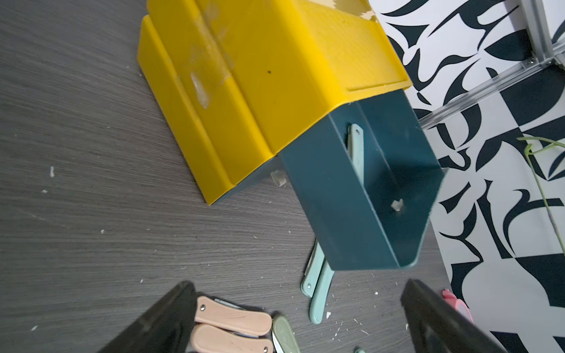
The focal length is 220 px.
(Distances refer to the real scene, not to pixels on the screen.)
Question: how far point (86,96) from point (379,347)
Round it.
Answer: 54 cm

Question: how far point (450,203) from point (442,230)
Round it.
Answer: 9 cm

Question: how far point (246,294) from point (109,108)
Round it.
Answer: 26 cm

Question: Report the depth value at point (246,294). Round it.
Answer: 28 cm

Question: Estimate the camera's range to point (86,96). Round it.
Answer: 26 cm

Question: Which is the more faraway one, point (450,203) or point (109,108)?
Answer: point (450,203)

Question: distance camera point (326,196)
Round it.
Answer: 15 cm

